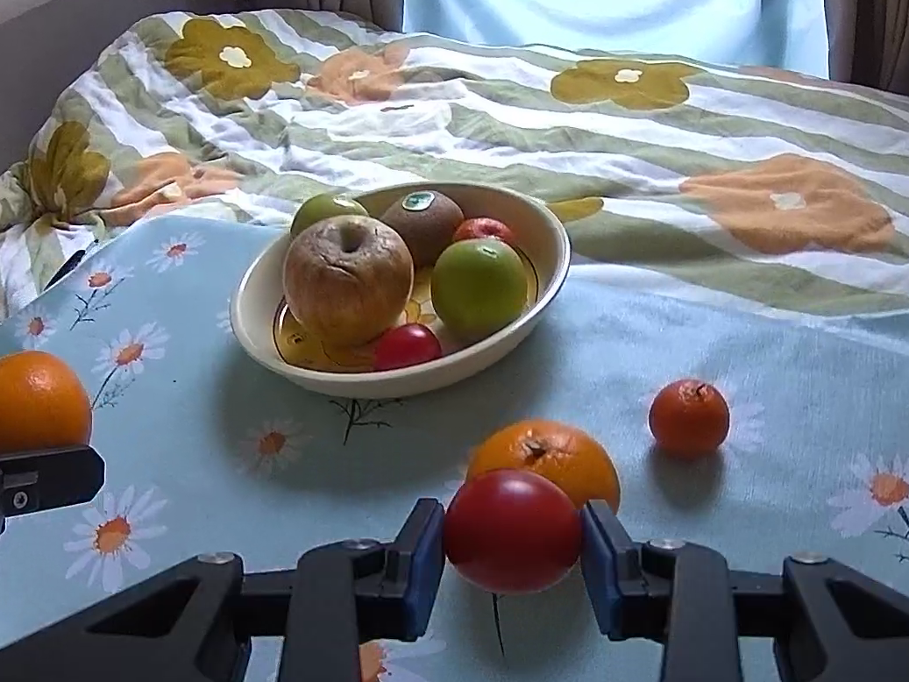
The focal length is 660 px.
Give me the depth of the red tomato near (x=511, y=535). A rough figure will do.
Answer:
13 cm
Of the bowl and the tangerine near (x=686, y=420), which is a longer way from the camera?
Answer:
the bowl
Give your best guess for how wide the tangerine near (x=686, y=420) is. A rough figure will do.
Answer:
4 cm
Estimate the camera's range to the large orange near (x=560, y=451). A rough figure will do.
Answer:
24 cm
